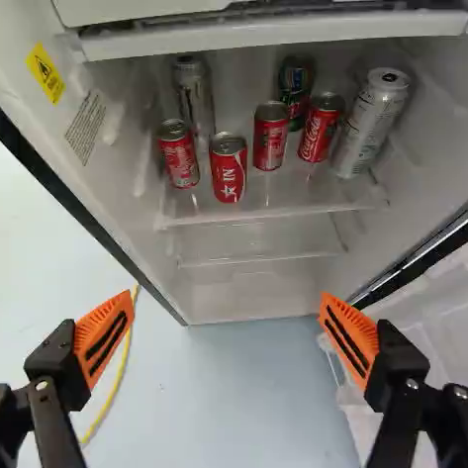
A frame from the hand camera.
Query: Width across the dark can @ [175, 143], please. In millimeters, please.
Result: The dark can @ [175, 143]: about 51 millimeters.
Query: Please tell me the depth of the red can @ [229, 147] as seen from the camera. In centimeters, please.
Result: It's 33.6 centimeters away.
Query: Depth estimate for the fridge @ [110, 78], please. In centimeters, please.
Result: 26.9 centimeters or so.
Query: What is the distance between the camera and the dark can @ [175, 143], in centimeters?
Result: 35.7 centimeters from the camera.
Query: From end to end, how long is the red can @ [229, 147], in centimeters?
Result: Roughly 10.7 centimeters at its longest.
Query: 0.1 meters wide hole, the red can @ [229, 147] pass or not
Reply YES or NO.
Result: YES.
